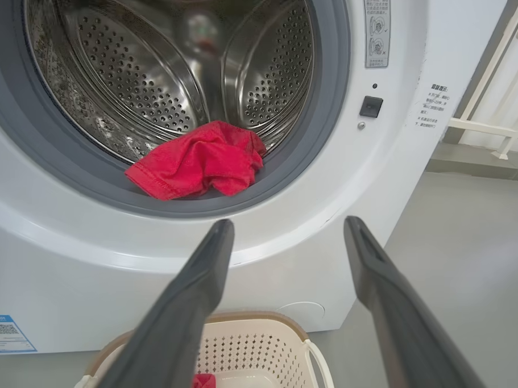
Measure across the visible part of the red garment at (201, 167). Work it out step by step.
True size ≈ 14.6 cm
Endpoints: (147, 192), (260, 141)
Size in the image = √((260 − 147)² + (192 − 141)²) = 124 px
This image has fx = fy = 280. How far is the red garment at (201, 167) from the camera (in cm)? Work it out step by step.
Depth = focal length × true size ÷ size in the image = 280 × 14.6 ÷ 124 = 33.0 cm
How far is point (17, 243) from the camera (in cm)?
28.7
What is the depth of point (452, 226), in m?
1.014
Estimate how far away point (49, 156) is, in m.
0.260
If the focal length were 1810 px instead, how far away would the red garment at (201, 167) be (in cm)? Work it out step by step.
Depth = focal length × true size ÷ size in the image = 1810 × 14.6 ÷ 124 = 213.1 cm
